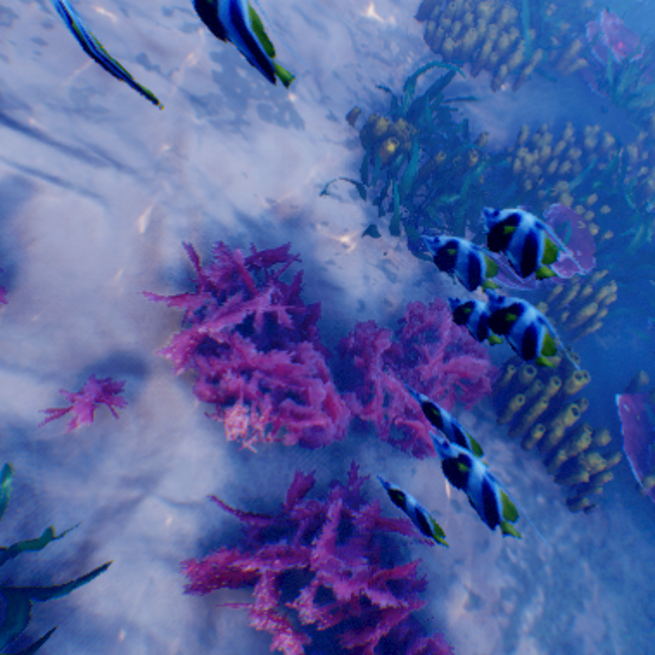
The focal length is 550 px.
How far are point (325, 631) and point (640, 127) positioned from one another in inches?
307

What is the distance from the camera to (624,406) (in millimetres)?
5982

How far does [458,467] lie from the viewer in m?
3.32

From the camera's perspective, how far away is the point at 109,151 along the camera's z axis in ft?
17.4

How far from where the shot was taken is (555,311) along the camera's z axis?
6.61 m

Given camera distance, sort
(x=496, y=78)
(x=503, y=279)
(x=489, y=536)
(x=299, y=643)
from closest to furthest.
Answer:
1. (x=299, y=643)
2. (x=489, y=536)
3. (x=503, y=279)
4. (x=496, y=78)

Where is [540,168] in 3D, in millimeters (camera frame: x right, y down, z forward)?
(2971, -2219, 7153)

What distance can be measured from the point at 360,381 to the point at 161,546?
213 cm

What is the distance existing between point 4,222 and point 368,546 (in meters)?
3.85

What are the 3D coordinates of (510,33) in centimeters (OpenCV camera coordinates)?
(269, -432, 737)

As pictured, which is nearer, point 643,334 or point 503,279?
point 503,279

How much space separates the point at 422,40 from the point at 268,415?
6.32 meters

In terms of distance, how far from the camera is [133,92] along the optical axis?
5.57 meters

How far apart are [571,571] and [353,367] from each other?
9.14ft

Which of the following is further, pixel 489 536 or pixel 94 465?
pixel 489 536

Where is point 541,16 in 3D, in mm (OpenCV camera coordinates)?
(3183, -4633, 7363)

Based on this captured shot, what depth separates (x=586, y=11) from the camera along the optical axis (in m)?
8.92

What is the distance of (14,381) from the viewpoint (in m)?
4.46

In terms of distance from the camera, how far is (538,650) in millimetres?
4750

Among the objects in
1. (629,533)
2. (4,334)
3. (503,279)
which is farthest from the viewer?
(503,279)

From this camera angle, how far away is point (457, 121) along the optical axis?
7.75m

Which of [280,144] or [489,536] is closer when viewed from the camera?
[489,536]

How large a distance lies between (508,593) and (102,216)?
4.80m
